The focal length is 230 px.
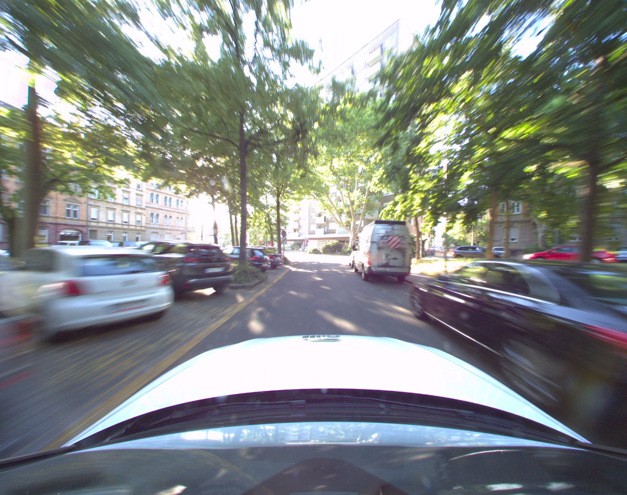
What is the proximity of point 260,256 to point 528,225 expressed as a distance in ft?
110

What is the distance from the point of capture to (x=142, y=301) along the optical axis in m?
4.13

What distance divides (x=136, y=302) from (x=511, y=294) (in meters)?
5.63

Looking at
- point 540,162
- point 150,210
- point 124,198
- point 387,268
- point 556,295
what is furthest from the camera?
point 150,210

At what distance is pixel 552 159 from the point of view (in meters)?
4.34

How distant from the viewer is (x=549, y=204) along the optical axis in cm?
1362

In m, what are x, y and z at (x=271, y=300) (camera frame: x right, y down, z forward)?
(-1.35, 1.55, 6.85)

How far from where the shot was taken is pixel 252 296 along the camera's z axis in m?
7.34

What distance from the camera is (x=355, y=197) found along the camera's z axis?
3695 centimetres

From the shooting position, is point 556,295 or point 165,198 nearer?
point 556,295

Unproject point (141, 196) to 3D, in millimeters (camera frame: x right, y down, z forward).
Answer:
(-35414, -9850, 47051)

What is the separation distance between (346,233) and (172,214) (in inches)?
1603

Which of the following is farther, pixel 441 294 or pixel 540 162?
pixel 540 162

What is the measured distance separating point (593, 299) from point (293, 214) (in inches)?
2914

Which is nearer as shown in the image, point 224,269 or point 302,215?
point 224,269

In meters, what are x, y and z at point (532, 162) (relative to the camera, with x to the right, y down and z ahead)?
(4.05, -1.56, 4.42)

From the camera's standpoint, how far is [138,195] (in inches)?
1832

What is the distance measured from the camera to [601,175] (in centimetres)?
749

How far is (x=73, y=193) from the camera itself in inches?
865

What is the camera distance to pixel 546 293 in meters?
2.39

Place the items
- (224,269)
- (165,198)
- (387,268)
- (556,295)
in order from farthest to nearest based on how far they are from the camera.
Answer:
(165,198)
(387,268)
(224,269)
(556,295)

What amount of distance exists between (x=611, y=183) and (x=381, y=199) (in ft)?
104

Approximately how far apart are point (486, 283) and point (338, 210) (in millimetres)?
40697
